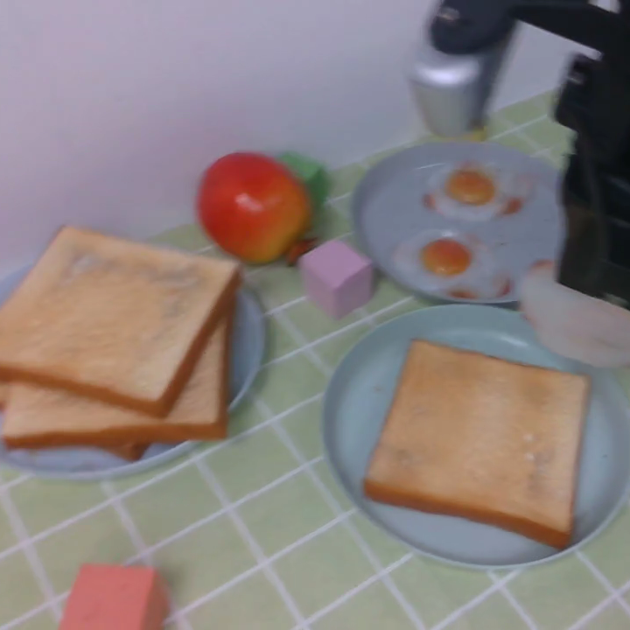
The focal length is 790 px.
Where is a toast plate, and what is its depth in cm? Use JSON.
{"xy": [484, 329], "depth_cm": 52.2}
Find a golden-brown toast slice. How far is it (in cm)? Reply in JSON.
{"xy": [476, 451], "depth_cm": 43.1}
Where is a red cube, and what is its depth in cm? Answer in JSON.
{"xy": [118, 598], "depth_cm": 35.8}
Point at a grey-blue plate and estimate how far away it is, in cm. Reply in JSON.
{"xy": [522, 237], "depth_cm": 60.1}
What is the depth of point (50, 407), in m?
0.423
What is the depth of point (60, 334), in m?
0.442
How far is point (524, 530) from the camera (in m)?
0.413
